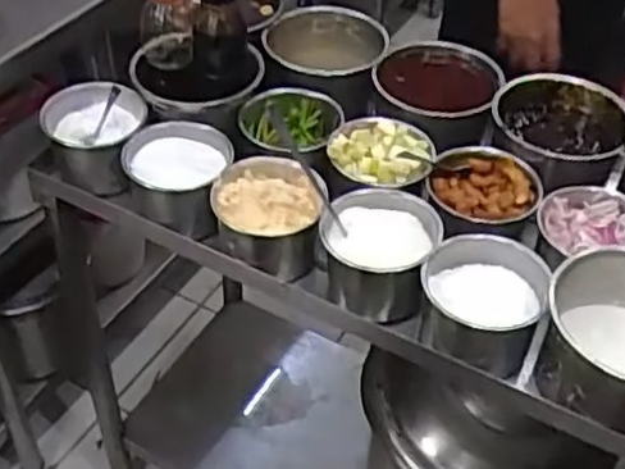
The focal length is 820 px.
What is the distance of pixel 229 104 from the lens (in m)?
0.973

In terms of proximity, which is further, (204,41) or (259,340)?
(259,340)

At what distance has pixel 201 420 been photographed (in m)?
1.432

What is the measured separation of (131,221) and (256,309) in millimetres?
737

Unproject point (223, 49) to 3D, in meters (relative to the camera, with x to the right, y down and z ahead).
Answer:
(-0.111, -0.231, 1.027)

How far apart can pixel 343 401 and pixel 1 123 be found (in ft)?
2.430

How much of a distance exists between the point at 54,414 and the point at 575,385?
47.14 inches

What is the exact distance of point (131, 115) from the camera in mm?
1027

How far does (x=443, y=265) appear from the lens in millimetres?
839

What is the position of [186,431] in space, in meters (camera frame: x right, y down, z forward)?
(-0.216, 0.337, 1.408)

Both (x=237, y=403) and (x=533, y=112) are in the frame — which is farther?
(x=237, y=403)

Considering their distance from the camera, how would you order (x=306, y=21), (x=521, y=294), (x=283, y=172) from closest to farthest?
(x=521, y=294)
(x=283, y=172)
(x=306, y=21)

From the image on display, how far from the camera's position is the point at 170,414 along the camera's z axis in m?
1.454

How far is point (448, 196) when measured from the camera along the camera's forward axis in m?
0.909

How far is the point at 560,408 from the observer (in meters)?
0.765

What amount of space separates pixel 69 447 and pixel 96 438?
89mm

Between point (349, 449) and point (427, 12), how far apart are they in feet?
5.265

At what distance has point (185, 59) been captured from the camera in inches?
41.25

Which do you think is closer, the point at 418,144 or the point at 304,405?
the point at 418,144

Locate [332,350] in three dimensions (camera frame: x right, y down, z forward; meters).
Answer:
(0.038, 0.220, 1.563)

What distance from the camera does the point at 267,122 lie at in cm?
99.5

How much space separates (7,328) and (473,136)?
86.2 cm

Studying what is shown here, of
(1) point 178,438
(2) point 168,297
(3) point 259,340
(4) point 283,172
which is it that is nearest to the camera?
(4) point 283,172
